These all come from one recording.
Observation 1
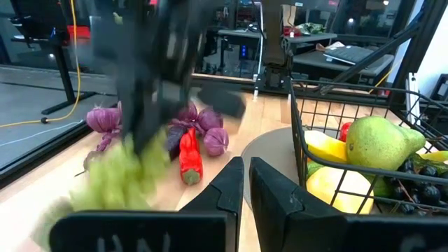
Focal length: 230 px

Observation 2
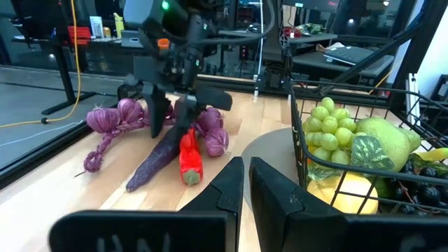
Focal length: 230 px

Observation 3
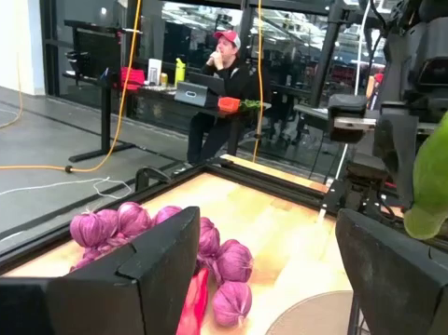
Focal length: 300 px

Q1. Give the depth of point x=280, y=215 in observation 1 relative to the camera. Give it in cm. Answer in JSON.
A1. {"answer_cm": 6}

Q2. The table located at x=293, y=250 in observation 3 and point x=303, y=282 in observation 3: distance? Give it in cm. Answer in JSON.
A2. {"answer_cm": 9}

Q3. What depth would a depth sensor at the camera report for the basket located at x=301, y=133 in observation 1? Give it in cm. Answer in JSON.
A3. {"answer_cm": 28}

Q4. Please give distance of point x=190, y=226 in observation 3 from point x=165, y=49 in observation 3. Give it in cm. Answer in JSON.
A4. {"answer_cm": 398}

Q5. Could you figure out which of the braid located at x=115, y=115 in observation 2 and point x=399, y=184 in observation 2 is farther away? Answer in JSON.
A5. {"answer": "braid located at x=115, y=115 in observation 2"}

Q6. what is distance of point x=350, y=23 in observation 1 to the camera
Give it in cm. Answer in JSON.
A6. {"answer_cm": 272}

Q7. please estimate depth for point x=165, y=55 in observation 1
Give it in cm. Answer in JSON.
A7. {"answer_cm": 21}

